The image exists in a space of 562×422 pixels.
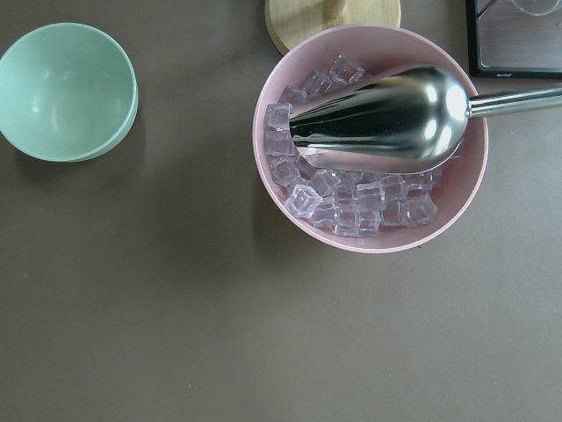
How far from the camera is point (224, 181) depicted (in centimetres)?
42.7

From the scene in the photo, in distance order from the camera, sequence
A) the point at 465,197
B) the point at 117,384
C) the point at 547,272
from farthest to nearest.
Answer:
the point at 547,272, the point at 117,384, the point at 465,197

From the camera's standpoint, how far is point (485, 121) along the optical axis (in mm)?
342

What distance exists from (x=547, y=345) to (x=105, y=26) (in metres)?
0.58

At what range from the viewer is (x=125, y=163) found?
42.7 cm

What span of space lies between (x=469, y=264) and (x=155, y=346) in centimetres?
33.2

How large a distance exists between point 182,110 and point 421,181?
0.26 meters

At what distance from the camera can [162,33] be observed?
445 millimetres

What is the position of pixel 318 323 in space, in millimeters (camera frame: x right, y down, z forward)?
(37, 116, 413)

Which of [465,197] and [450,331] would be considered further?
[450,331]

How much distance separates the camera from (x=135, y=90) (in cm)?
37.7

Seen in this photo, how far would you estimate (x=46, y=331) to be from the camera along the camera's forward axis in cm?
40.4

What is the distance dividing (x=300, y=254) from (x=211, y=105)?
186 millimetres

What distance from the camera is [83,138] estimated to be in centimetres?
42.0

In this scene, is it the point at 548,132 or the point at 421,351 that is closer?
the point at 421,351

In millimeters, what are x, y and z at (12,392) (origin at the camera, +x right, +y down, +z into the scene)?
(-264, 179, 396)

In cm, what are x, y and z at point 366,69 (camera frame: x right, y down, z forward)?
(8.1, -13.6, 39.2)

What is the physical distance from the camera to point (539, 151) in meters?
0.44

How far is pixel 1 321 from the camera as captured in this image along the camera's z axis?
40.3cm

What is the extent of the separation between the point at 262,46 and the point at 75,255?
0.974 ft

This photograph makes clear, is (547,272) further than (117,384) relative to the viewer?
Yes

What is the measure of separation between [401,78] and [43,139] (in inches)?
13.49

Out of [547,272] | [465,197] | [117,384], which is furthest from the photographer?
[547,272]
